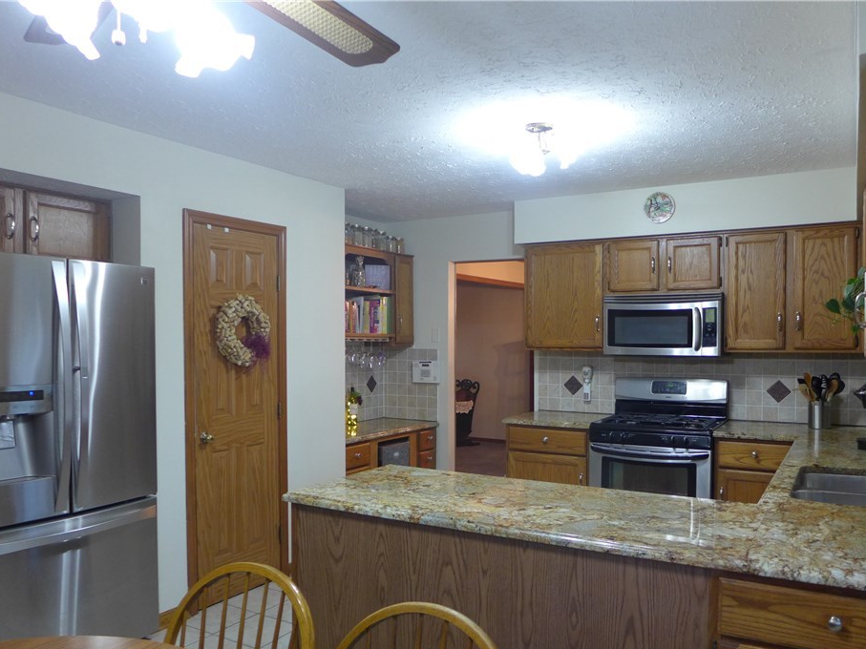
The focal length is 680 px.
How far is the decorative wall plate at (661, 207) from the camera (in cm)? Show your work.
Edges: (659, 191), (659, 224)
Physical size ≈ 21.4 cm
Size in the image = 224 - 191 = 33 px
Distance = focal length * physical size / size in the image = 680 * 21.4 / 33 = 441.0 cm
